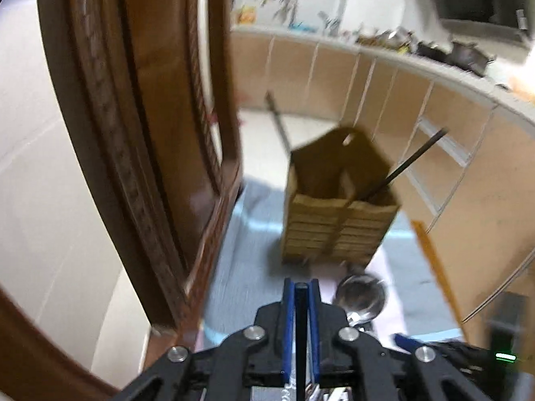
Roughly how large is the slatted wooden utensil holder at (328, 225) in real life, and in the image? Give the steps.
Real size ≈ 18.0 cm
Edge pixels: (338, 262), (345, 127)
Size in pixels = √((345 - 338)² + (262 - 127)²) = 135 px
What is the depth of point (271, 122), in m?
1.985
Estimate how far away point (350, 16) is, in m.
1.701
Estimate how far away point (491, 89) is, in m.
0.503
